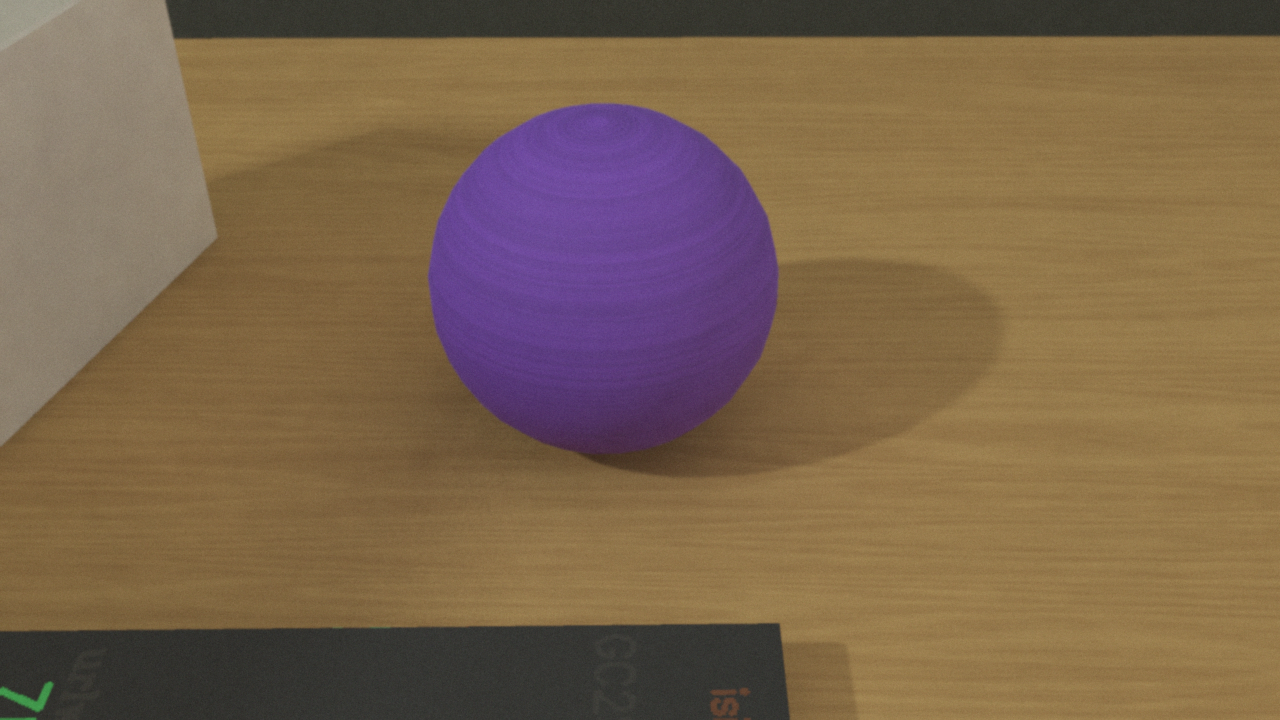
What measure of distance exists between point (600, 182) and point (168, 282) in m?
0.140

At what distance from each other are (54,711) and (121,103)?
5.64 inches

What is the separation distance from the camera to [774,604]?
9.71 inches

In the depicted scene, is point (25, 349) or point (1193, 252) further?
point (1193, 252)

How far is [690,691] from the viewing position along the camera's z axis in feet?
0.710

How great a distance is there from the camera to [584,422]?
25.1 cm

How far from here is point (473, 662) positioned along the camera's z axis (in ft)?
0.728

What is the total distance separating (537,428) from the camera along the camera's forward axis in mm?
257

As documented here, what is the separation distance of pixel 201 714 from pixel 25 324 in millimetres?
111

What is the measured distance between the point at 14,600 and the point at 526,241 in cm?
11.2

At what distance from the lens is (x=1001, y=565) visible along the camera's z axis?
0.831 ft

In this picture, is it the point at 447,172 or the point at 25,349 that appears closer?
the point at 25,349

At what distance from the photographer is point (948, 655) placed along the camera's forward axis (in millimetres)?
236

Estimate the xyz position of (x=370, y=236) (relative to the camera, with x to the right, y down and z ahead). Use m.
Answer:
(-0.067, -0.031, 0.351)

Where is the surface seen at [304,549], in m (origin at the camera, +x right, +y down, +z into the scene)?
(-0.062, 0.035, 0.260)

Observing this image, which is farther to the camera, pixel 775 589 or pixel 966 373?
pixel 966 373

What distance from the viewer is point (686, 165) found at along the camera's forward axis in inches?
9.75

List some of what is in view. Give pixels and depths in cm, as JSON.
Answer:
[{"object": "ball", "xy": [603, 278], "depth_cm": 23.7}]
